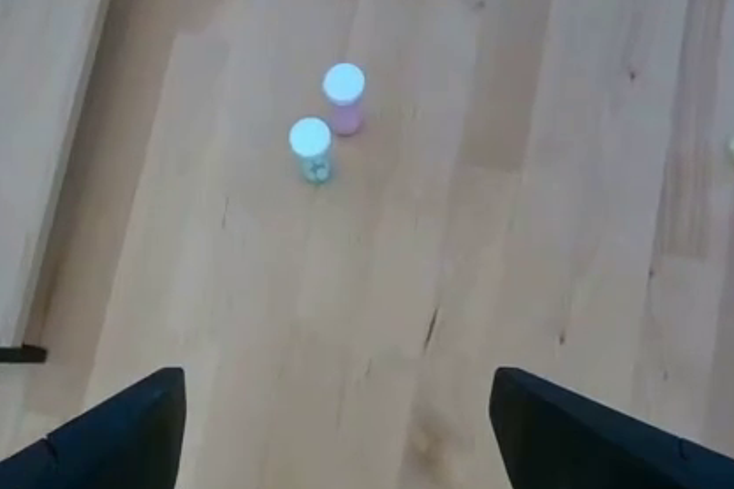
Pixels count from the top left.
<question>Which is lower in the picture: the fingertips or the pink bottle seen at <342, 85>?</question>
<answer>In the picture, the fingertips appear lower than the pink bottle seen at <342, 85>.</answer>
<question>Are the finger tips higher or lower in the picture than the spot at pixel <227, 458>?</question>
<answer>In the picture, the finger tips appear higher than the spot at pixel <227, 458>.</answer>
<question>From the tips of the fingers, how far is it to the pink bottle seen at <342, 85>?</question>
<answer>0.31 m in a straight line.</answer>
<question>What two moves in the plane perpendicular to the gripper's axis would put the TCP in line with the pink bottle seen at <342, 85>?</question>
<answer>The gripper should go 0.03 m right and 0.06 m up.</answer>
